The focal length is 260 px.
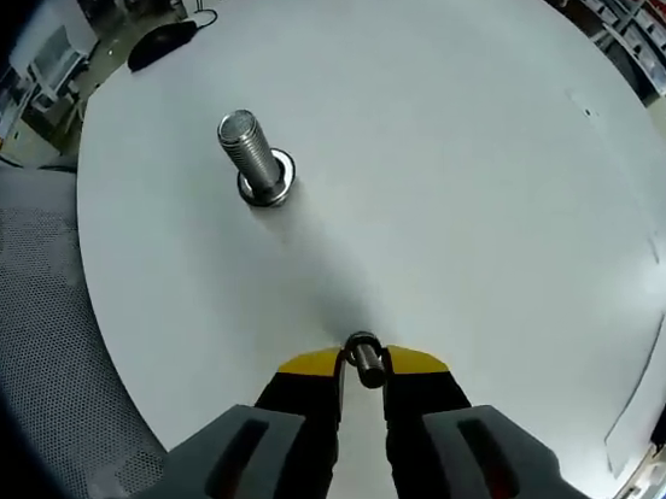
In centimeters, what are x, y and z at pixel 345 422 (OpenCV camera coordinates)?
(0.6, 10.6, 12.7)

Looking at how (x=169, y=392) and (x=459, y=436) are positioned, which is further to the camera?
(x=169, y=392)

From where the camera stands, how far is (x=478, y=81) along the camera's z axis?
0.554ft

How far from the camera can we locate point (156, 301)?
14.5 centimetres

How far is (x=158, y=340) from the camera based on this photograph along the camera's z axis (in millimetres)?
140

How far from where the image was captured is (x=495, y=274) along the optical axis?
13.9 cm

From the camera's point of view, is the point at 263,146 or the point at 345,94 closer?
the point at 263,146

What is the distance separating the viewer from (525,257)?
140mm

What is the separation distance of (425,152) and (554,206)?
4.81 inches

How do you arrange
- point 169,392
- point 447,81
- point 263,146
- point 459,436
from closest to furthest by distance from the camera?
1. point 459,436
2. point 263,146
3. point 169,392
4. point 447,81

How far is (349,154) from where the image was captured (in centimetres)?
15.7

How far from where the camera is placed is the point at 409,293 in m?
0.140

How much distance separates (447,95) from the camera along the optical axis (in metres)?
0.165

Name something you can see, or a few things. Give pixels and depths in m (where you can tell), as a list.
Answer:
- black mouse (162, 42)
- white mesh chair (23, 310)
- small metal washer (364, 358)
- threaded steel stud (252, 153): 0.108 m

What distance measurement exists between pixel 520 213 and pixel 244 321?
0.201 metres

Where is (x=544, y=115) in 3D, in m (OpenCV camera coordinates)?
(0.215, -0.135, 0.161)

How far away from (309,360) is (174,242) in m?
0.126

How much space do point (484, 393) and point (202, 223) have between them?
220mm
